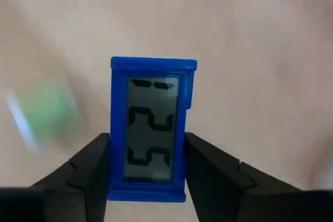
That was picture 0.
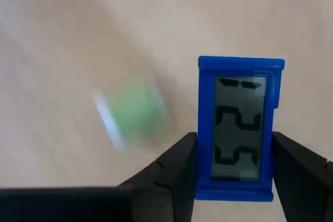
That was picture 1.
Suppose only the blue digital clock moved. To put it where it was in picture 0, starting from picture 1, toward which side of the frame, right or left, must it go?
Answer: Left.
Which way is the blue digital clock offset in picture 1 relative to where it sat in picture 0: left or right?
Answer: Right.
